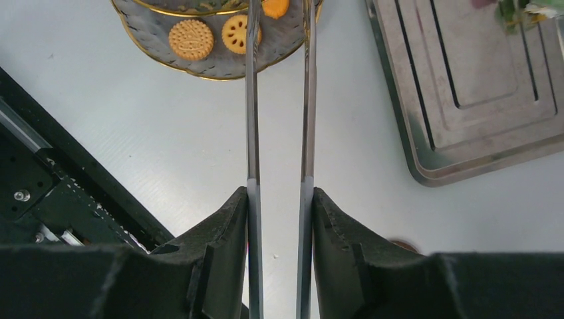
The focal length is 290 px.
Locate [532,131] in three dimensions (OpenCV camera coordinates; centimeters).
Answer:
(32.3, -3.6, 36.9)

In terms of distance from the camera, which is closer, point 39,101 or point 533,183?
point 39,101

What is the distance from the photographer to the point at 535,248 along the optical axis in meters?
0.38

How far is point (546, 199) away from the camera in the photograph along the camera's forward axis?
0.38m

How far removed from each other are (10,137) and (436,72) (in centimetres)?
50.9

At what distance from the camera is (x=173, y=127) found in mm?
342

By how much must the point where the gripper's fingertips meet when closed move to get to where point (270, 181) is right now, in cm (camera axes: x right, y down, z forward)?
(-1.6, 1.0, 20.2)

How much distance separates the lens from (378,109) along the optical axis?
1.169 ft

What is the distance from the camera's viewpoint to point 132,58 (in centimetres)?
33.5

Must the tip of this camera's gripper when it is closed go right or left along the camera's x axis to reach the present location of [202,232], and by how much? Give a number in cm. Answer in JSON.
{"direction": "left", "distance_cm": 2.3}

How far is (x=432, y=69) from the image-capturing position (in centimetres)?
35.8

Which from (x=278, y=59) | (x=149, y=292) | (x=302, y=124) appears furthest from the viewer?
(x=302, y=124)

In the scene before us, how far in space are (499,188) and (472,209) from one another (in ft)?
0.15

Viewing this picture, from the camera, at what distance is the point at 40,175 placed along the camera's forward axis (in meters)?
0.32

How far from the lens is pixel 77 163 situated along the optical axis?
0.34 m

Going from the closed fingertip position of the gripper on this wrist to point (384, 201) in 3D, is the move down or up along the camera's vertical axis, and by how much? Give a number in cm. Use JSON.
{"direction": "down", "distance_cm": 3.5}

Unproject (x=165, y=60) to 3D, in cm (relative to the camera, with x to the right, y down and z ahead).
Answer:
(-13.0, -10.9, 31.1)

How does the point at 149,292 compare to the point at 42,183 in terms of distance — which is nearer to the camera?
the point at 149,292

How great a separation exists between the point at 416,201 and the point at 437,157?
63 mm

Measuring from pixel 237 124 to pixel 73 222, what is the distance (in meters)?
0.23

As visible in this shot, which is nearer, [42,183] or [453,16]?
[42,183]

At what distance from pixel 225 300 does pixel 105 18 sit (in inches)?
14.82

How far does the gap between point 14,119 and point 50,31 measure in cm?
11.1

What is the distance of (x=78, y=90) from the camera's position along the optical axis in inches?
13.09

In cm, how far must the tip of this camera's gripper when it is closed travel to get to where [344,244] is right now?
7.4

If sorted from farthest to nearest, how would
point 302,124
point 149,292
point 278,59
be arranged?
point 302,124, point 278,59, point 149,292

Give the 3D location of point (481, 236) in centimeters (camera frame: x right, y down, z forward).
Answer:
(25.8, 10.0, 37.2)
